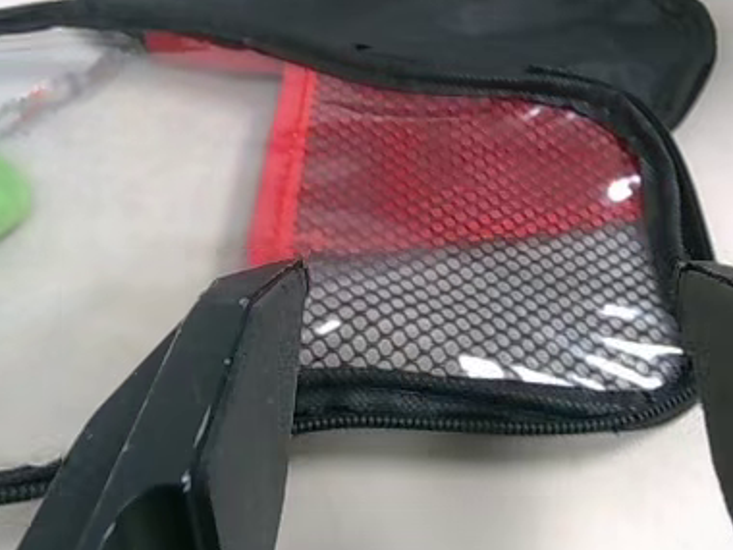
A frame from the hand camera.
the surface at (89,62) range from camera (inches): 10.6
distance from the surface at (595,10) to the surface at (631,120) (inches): 3.5
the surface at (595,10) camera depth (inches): 11.9
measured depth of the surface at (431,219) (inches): 8.6
